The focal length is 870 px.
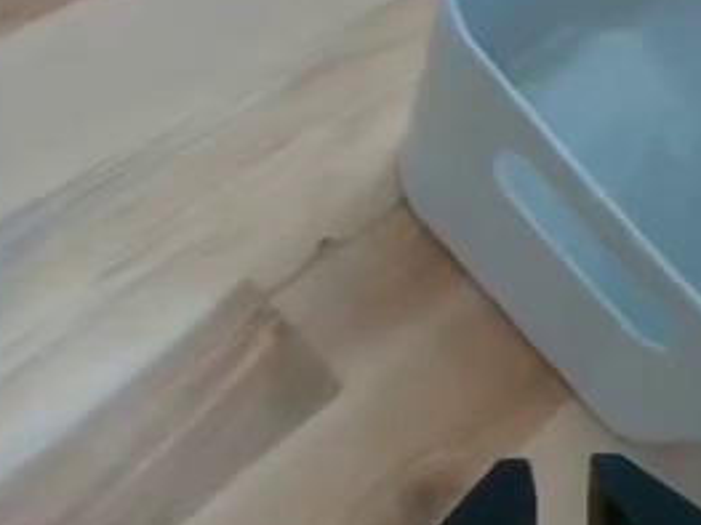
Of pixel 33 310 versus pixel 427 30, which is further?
pixel 427 30

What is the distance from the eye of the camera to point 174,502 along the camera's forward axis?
0.725 feet

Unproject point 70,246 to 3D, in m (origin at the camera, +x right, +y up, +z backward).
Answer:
(-0.072, 0.003, -0.240)

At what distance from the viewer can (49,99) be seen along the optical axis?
25.4 cm

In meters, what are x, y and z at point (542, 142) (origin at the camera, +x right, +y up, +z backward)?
(0.041, 0.026, -0.184)

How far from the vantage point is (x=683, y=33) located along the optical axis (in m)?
0.309

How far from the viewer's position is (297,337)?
0.243 m

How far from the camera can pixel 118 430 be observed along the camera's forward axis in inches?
8.87

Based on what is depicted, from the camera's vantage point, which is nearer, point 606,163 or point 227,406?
point 227,406

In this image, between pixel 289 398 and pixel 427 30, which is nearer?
pixel 289 398

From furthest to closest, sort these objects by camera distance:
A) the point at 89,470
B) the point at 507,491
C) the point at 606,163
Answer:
the point at 606,163, the point at 89,470, the point at 507,491

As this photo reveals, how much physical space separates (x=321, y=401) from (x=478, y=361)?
4.8 cm

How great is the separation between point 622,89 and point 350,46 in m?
0.094

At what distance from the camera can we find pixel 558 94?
11.32 inches

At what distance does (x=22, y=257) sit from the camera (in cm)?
23.7

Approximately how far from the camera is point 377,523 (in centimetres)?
22.8

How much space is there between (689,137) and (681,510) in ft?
0.787

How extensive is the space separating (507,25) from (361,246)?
0.269 feet

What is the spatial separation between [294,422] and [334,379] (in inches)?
0.64

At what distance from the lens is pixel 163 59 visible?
266mm

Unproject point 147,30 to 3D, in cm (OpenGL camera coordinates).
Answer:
(-5.7, 6.6, -26.8)

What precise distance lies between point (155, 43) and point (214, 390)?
104 mm

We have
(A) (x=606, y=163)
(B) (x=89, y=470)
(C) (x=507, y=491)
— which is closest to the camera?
(C) (x=507, y=491)
